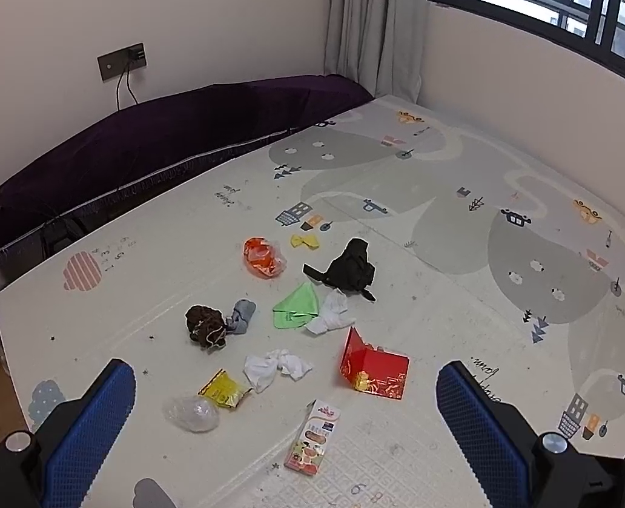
- Distance from camera to the spot at column 510, row 184: does it exceed 72 cm?
- Yes
- Distance from camera to the spot at column 474, row 295: does it exceed 160 cm?
- No
- Distance from camera to the spot at column 424, row 75: does it exceed 250 cm?
- No
- Distance from camera to the spot at column 125, row 199: does it exceed 42 cm?
- Yes
- Distance from camera to the spot at column 326, row 188: does it exceed 50 cm?
- Yes
